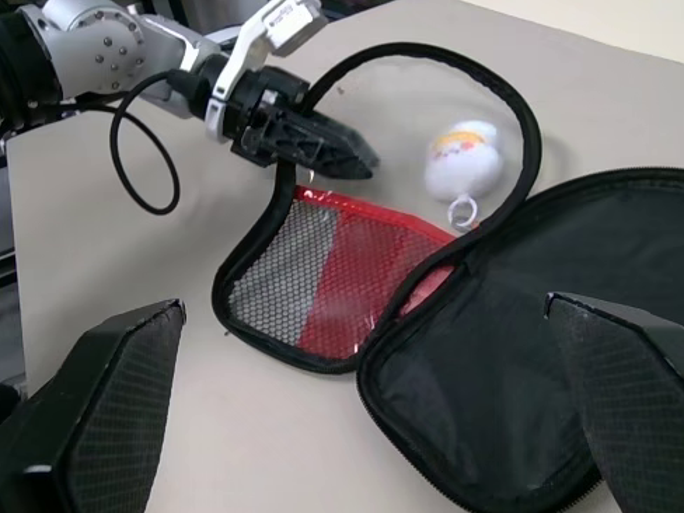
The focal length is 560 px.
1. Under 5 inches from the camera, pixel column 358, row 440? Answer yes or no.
No
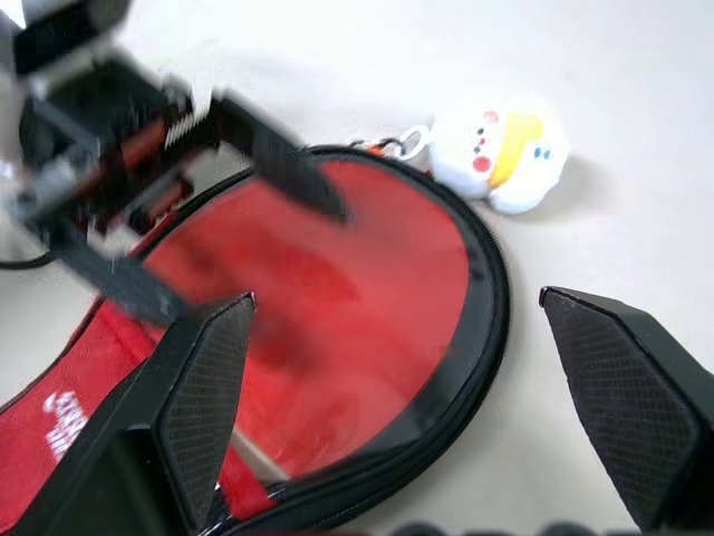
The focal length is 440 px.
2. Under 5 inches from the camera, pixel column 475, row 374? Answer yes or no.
No
